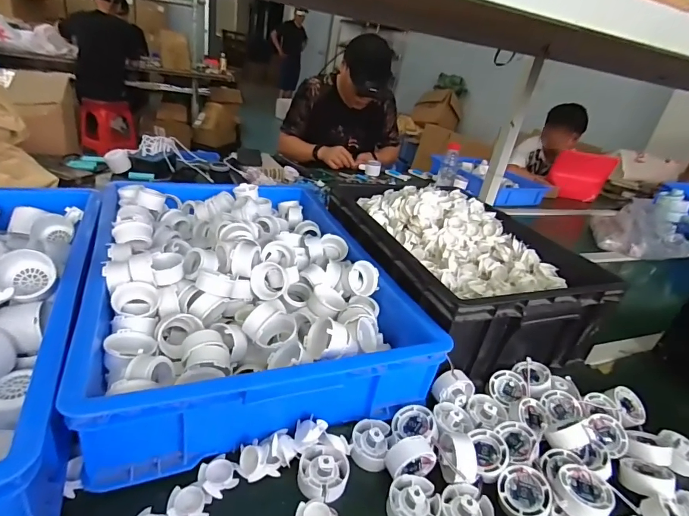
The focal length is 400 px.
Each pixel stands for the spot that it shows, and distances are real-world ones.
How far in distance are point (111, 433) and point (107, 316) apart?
6.39 inches

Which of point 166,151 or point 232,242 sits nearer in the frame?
point 232,242

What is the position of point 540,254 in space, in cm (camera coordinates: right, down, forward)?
(37.1, -0.6, 76.4)

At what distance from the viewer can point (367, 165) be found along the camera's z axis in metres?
1.505

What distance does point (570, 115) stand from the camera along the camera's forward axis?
1.773m

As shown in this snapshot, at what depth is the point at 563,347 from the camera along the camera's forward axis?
659mm

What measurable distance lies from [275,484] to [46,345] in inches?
10.78

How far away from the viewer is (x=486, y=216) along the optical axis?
2.652 ft

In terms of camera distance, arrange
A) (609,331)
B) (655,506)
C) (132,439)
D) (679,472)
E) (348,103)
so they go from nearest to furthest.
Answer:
1. (132,439)
2. (655,506)
3. (679,472)
4. (609,331)
5. (348,103)

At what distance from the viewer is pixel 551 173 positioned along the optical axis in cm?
174.8

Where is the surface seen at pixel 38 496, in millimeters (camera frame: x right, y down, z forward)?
(-271, 212, 358)

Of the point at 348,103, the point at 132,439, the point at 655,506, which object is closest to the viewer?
the point at 132,439

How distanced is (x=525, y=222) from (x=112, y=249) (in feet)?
4.469

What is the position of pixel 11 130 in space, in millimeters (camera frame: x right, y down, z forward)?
(-622, -239, 754)

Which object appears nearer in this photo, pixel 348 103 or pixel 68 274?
pixel 68 274

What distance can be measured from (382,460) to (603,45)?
1176mm

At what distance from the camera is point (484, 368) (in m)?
0.610

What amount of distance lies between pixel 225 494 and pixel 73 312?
0.262m

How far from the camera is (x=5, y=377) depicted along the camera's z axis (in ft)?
1.444

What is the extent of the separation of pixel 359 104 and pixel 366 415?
1365 millimetres

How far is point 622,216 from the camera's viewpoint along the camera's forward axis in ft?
4.340

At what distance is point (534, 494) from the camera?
43.9 cm

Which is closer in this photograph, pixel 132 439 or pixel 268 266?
pixel 132 439
